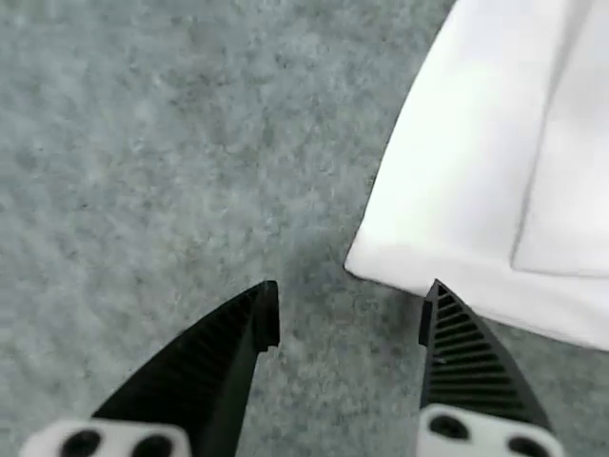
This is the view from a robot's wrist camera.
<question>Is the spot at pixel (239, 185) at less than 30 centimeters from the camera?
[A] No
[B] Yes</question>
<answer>[B] Yes</answer>
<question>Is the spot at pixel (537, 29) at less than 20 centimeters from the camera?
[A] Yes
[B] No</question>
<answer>[A] Yes</answer>
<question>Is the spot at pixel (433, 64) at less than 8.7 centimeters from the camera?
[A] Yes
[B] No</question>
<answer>[B] No</answer>
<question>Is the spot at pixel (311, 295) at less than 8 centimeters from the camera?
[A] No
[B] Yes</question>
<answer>[A] No</answer>
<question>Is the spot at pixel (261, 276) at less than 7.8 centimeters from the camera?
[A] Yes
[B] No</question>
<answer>[B] No</answer>
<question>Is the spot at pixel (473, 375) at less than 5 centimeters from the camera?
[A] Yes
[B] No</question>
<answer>[B] No</answer>
